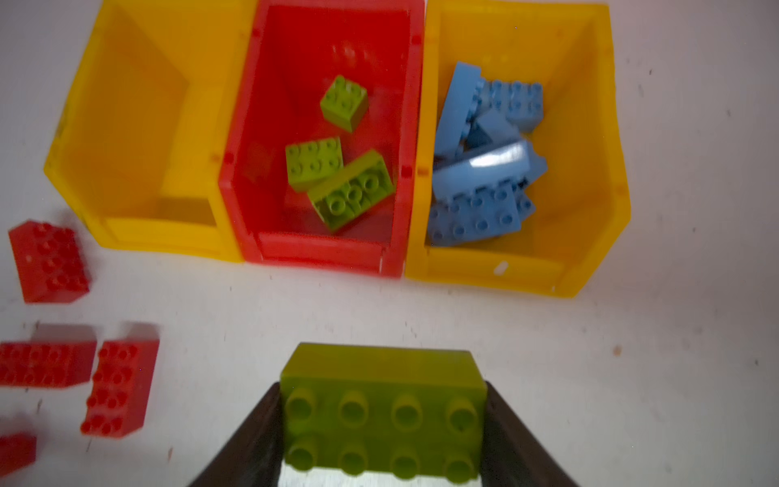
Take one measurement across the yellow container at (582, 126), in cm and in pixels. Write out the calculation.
Physical span ≈ 12.1 cm
Edges: (419, 137), (623, 154)
Span in pixels = sqrt((623 - 419)^2 + (154 - 137)^2) = 205 px
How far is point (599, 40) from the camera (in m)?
0.181
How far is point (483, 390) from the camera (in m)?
0.078
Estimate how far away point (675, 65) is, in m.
0.254
